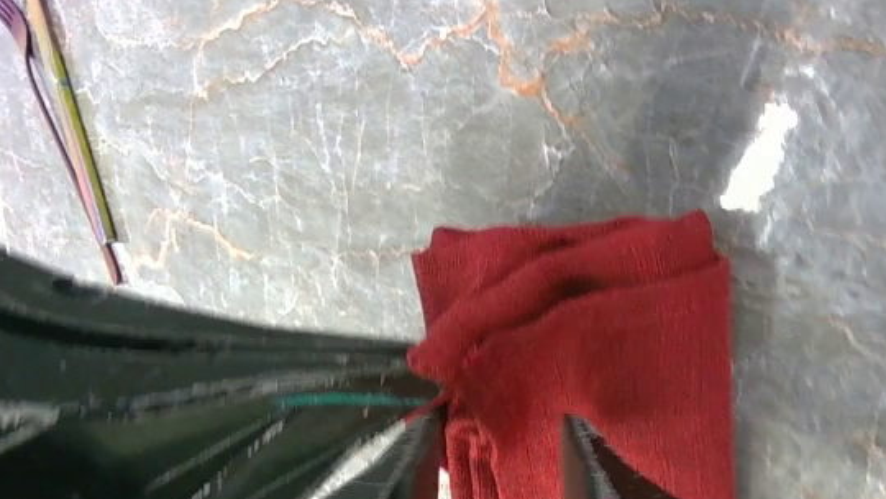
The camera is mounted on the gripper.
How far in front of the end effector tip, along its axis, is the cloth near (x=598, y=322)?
About 2.2 centimetres, forward only.
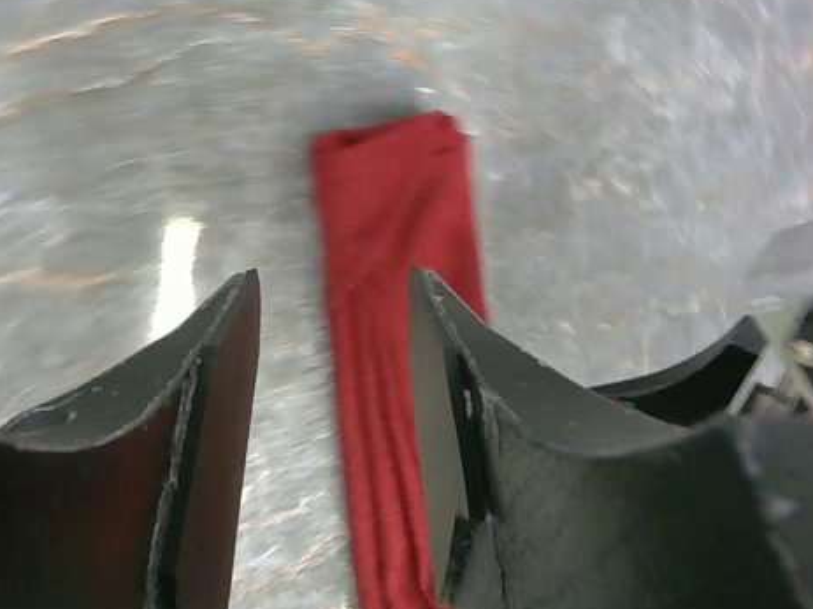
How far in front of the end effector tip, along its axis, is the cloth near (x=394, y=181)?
About 13.3 centimetres, forward only.
